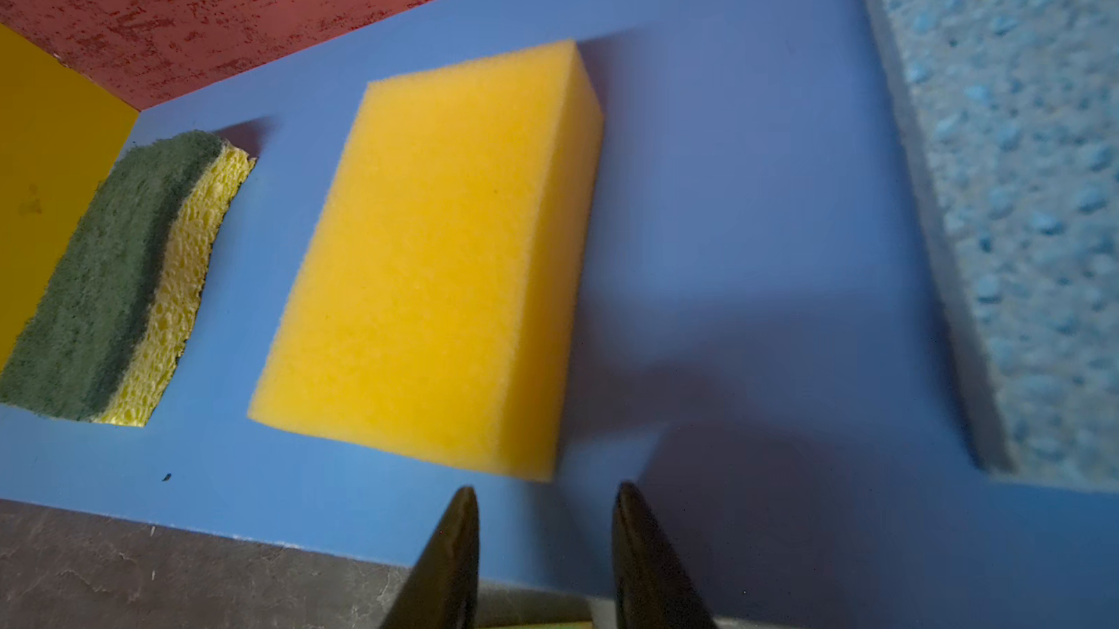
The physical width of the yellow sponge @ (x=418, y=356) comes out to 7.2 cm.
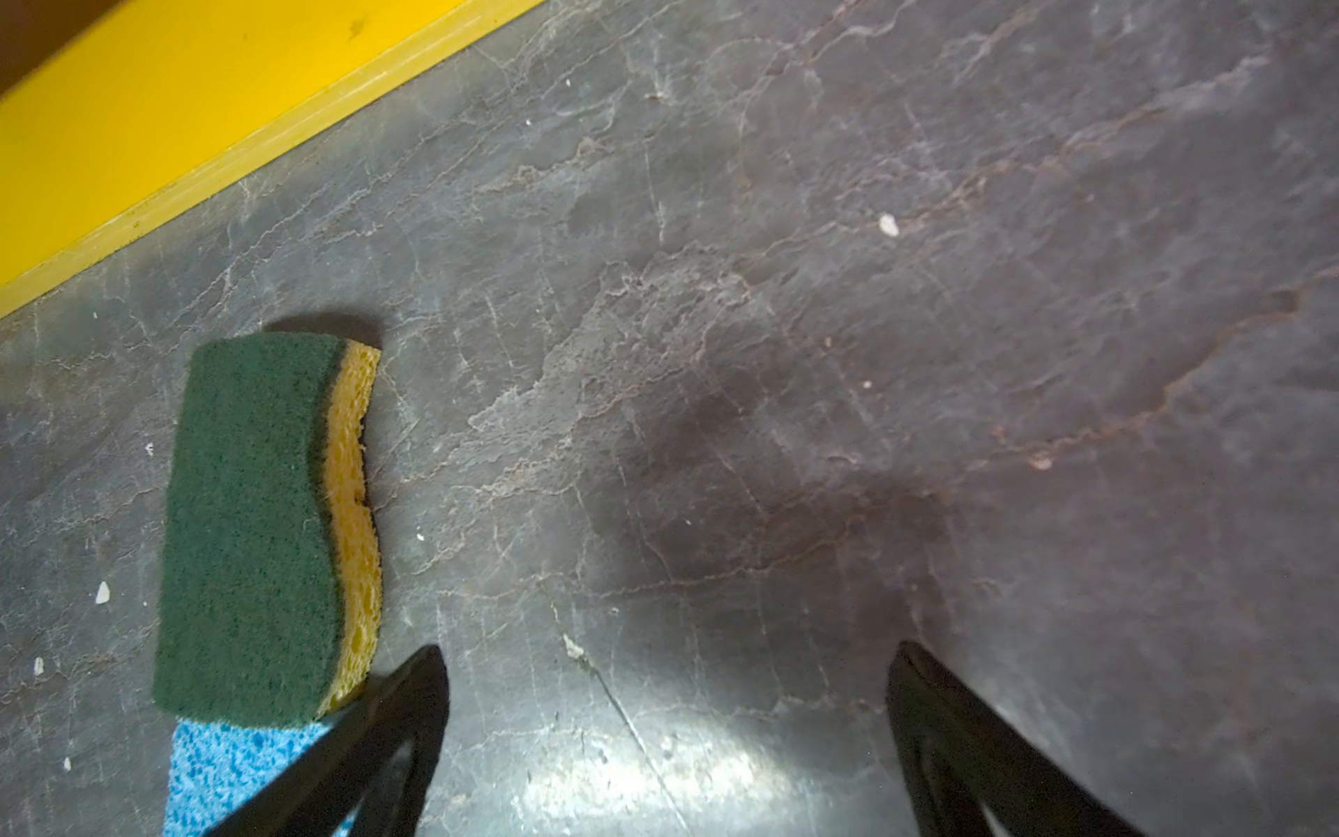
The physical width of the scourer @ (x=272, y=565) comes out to 6.7 cm.
